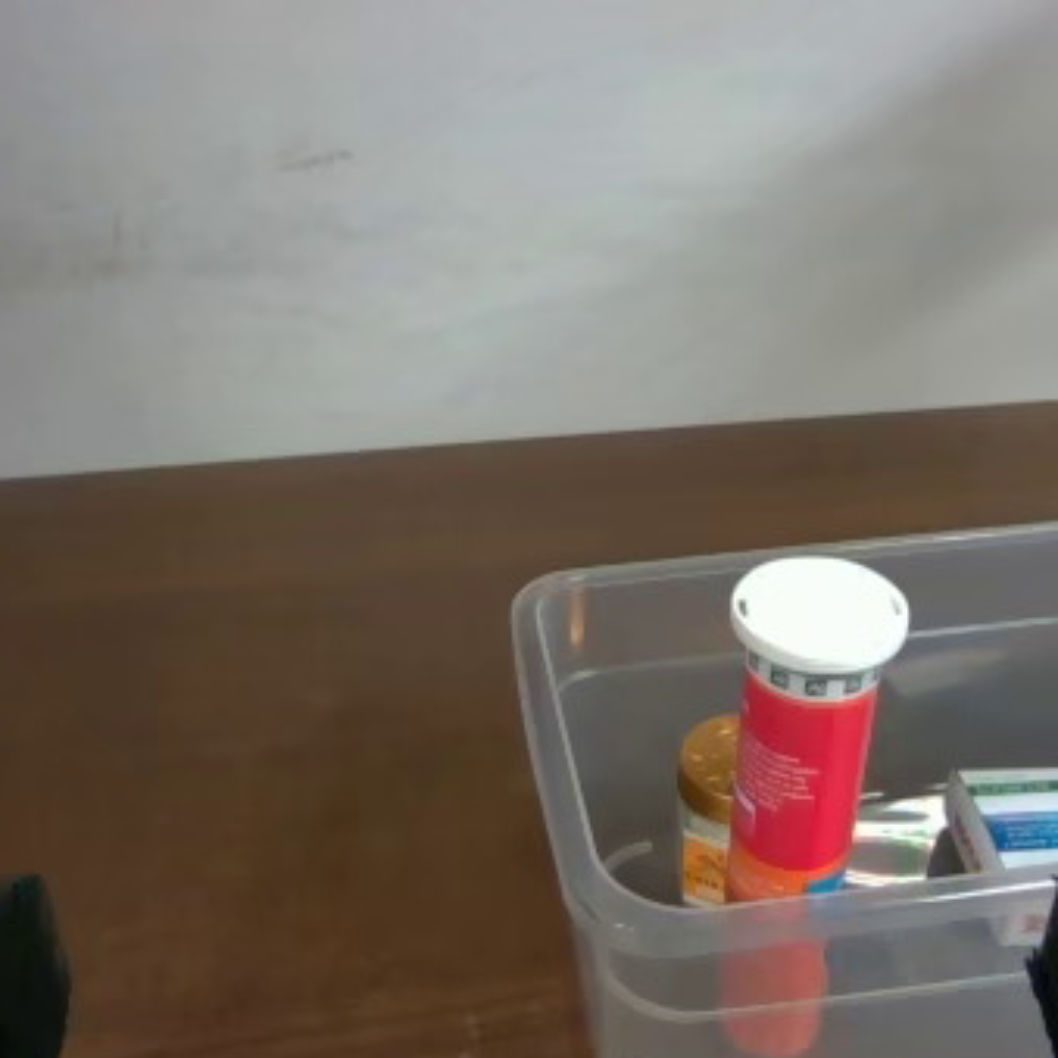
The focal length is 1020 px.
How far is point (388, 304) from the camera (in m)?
0.590
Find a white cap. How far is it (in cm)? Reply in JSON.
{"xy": [819, 613], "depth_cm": 20.2}
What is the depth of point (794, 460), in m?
0.605
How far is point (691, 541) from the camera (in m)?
0.523
